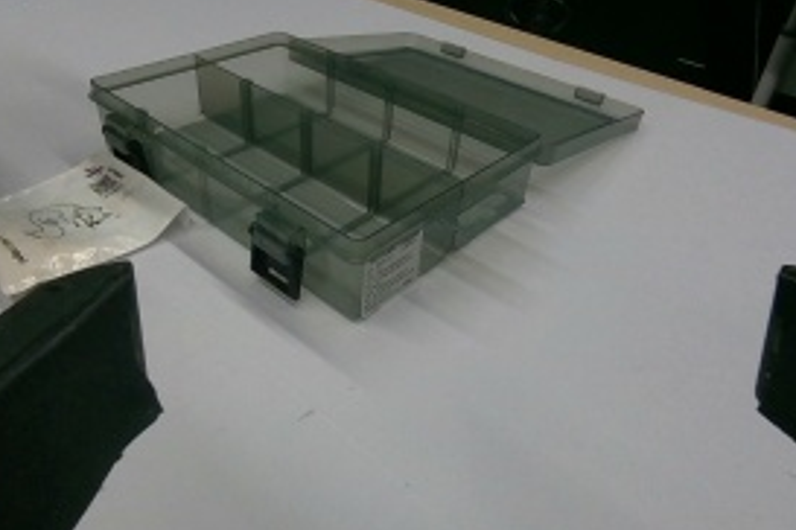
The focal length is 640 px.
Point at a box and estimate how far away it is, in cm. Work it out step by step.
Position in the image: (348, 147)
Opposite edges: (94, 81), (504, 215)
Span in pixels = √((504 - 94)² + (215 - 81)²) = 431 px
True span ≈ 22.2 cm
Depth = focal length × true span / span in pixels = 640 × 22.2 / 431 = 33.0 cm
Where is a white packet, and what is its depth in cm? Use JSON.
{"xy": [83, 219], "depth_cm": 29.2}
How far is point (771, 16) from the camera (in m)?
1.430
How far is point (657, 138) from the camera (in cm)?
40.2
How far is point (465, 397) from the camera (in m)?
0.225
